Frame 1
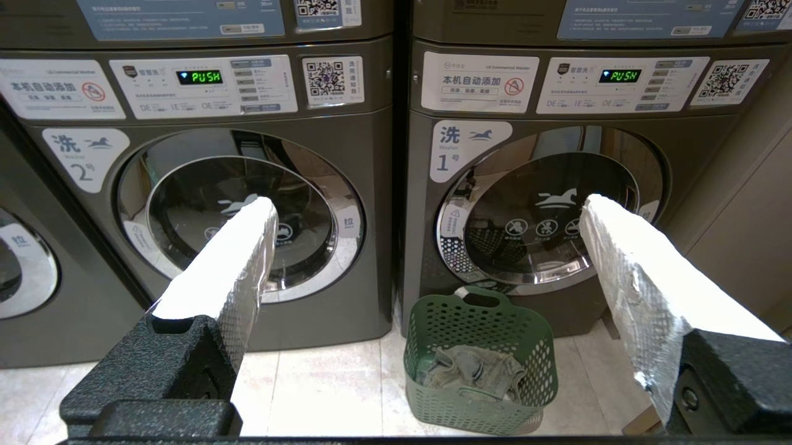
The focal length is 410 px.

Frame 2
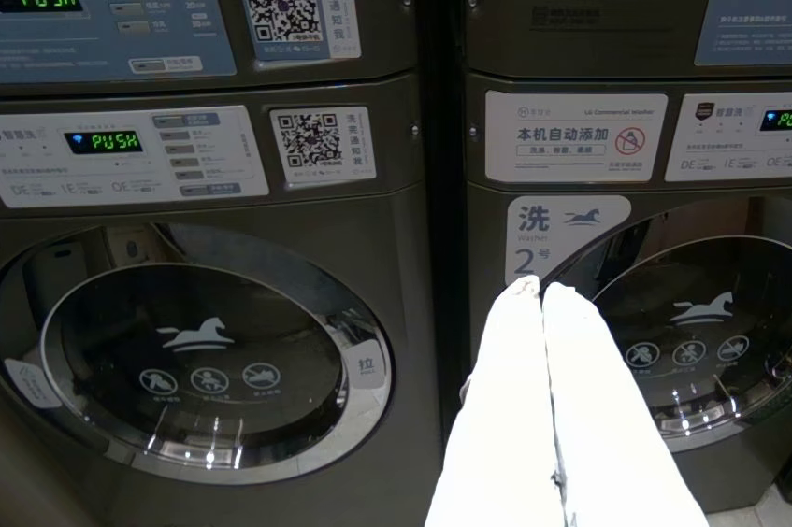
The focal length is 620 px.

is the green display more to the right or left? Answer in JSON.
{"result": "left"}
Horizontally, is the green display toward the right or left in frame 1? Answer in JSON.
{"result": "left"}
